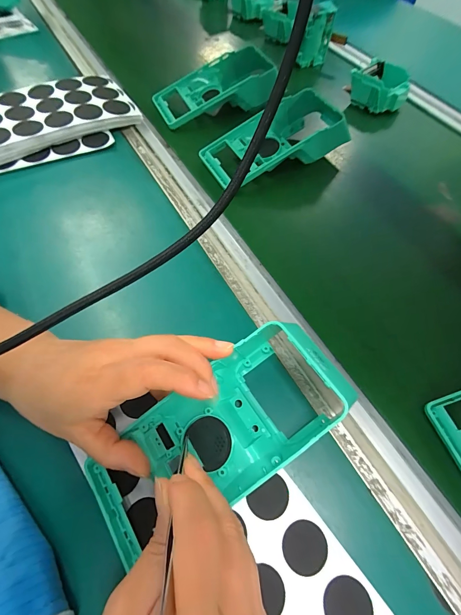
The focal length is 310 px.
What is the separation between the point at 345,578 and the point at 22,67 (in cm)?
83.6

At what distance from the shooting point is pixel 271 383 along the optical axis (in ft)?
0.839

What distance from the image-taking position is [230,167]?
0.395 metres

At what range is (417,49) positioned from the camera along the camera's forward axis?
0.787 m

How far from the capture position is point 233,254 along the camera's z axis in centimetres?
32.4

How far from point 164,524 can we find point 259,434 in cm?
9.4

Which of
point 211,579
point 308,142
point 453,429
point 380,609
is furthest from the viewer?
point 308,142

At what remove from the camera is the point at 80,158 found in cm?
39.1

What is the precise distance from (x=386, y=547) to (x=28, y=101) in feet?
1.984

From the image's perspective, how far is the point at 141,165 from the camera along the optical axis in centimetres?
39.0

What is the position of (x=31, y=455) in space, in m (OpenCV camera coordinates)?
(-0.146, 0.109, 0.224)

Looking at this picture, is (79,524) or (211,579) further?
(79,524)

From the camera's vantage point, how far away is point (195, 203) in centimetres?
36.0

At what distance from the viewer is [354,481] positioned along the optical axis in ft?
0.742

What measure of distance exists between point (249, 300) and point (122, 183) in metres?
0.232

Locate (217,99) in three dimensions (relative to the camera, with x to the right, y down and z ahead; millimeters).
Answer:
(-19, -290, 426)

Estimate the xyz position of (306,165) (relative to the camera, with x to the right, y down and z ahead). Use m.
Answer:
(0.100, -0.187, 0.403)

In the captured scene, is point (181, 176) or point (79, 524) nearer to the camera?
point (79, 524)

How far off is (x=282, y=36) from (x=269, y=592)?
2.602 ft

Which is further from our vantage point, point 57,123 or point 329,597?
point 57,123

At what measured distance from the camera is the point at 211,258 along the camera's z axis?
0.322 m

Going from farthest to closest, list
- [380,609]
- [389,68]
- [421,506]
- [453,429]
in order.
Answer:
[389,68]
[453,429]
[421,506]
[380,609]

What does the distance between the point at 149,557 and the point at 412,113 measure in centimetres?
62.8
